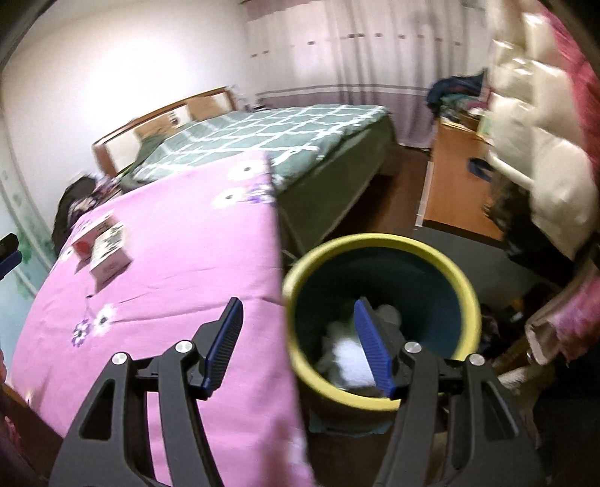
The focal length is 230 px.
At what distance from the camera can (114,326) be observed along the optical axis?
192 millimetres

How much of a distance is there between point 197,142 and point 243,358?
2.00m

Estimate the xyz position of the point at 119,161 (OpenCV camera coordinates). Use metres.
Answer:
(-1.775, -0.833, 1.667)

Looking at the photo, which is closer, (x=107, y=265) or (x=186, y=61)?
(x=107, y=265)

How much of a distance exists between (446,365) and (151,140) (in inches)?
95.16

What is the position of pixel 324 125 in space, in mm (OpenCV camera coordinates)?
(168, -736, 1276)

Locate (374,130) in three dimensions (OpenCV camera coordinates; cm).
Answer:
(52.9, -78.6, 138.7)

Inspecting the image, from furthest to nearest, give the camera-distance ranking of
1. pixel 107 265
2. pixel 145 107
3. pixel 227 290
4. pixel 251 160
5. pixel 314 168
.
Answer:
pixel 145 107, pixel 314 168, pixel 251 160, pixel 107 265, pixel 227 290

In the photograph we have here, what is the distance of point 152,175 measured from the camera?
1273 millimetres

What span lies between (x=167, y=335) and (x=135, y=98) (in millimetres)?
2687

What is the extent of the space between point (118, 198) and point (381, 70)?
9.152ft

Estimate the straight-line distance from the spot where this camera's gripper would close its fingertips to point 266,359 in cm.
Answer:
6.5

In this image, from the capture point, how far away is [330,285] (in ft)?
1.06

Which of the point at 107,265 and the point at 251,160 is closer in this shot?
the point at 107,265

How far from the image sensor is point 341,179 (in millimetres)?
1078

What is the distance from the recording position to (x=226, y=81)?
2.44 metres

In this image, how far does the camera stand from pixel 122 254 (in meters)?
0.26

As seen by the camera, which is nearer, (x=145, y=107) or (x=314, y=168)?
(x=314, y=168)

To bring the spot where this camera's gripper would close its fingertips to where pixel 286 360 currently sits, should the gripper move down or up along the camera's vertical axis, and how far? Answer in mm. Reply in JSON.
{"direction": "down", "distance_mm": 57}

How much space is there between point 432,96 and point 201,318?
7.373 ft

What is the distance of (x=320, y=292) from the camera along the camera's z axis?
0.32 metres

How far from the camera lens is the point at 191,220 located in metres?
0.33

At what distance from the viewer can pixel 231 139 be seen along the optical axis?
150.0 cm

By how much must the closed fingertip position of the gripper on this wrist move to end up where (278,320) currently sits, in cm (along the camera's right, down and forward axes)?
(-1.8, 3.0, 6.6)

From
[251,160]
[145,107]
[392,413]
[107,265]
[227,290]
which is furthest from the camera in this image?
[145,107]

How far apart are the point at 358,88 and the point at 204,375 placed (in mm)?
3020

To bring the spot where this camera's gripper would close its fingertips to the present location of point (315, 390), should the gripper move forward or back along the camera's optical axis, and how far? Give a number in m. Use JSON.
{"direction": "forward", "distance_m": 0.040}
